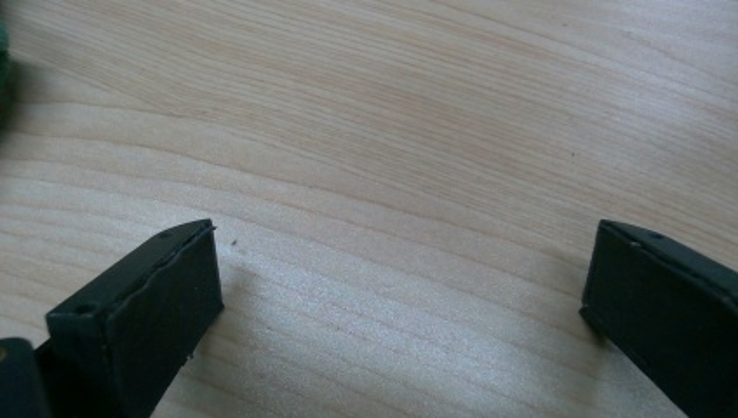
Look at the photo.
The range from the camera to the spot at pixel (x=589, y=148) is 11.6 centimeters.
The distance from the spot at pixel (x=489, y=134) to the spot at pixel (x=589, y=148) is 3.0 centimeters.
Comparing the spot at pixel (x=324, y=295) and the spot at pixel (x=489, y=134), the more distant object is the spot at pixel (x=489, y=134).
